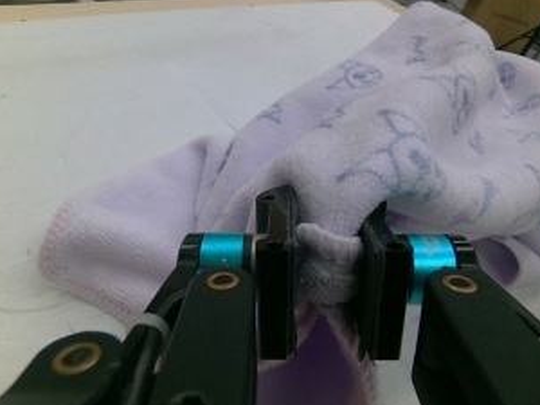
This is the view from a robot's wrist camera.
| viewer distance to the spot at (278, 8) | 399 mm |
| depth of the spot at (283, 315) | 77 mm |
| the spot at (96, 258) depth value | 133 mm |
| lens-to-spot at (126, 234) distance | 126 mm |
| sensor-to-spot at (180, 40) distance | 306 mm |
| camera distance difference the spot at (332, 218) vs the spot at (481, 360) | 38 mm |
